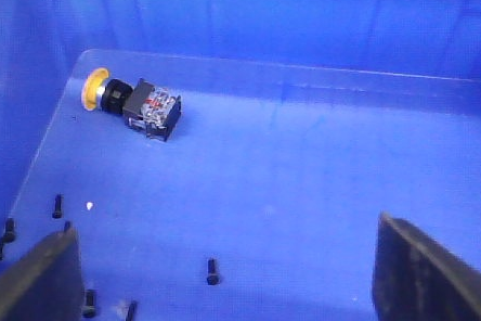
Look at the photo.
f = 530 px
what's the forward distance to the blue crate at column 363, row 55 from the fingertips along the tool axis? 0.368 m ahead.
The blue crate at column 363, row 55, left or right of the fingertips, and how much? Estimate: 0.124 m right.
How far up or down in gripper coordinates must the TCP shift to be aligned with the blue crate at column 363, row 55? Go 0.044 m down.
